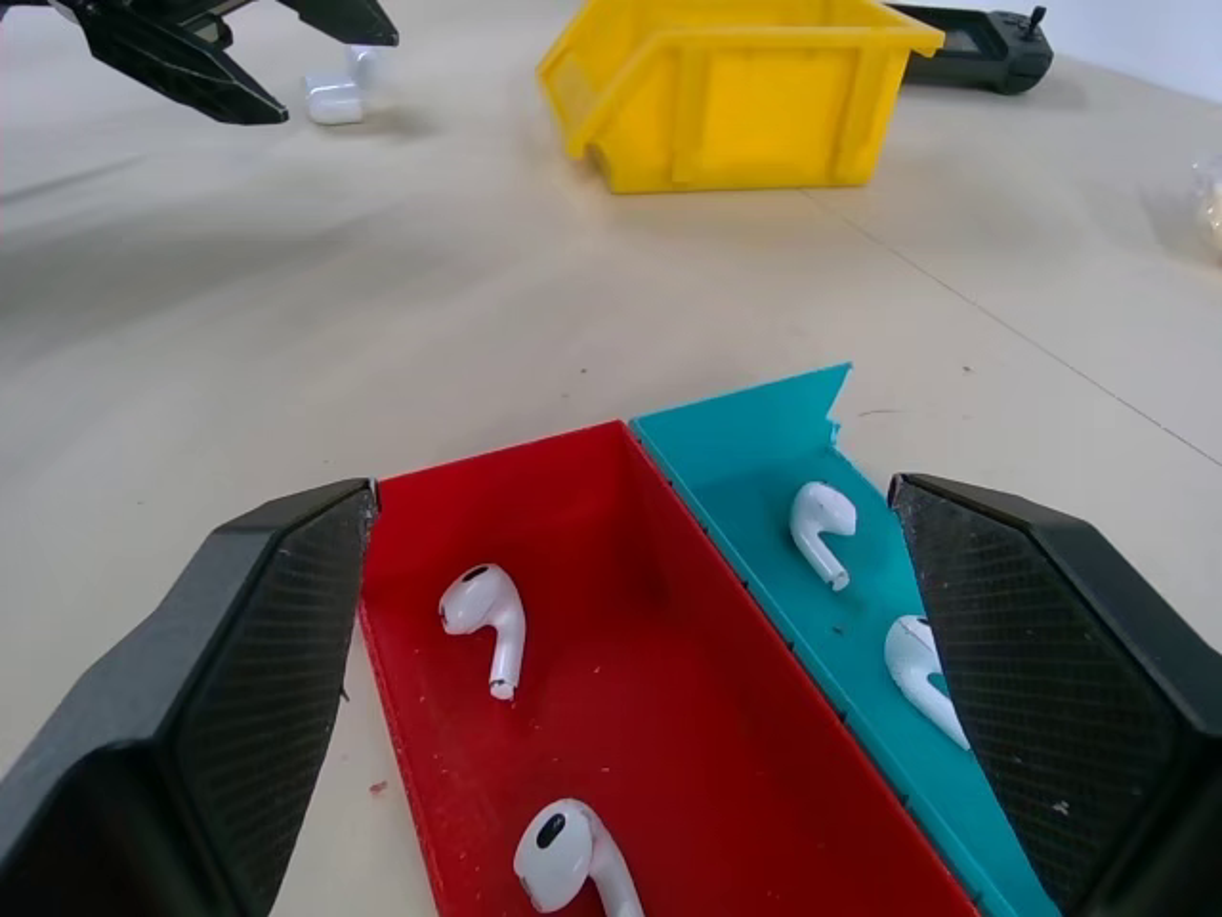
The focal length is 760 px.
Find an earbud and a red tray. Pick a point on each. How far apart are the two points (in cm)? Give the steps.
Earbud: at (482, 600), depth ~ 18.1 cm
Red tray: at (663, 707), depth ~ 17.8 cm
Difference across the image ~ 5.0 cm
Depth difference = 18.1 - 17.8 = 0.3 cm
Straight-line distance = sqrt(difference across the image**2 + depth difference**2) = sqrt(5.0**2 + 0.3**2) = 5.0 cm
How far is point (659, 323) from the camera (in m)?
0.30
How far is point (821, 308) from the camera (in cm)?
31.4
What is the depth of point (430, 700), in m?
0.18
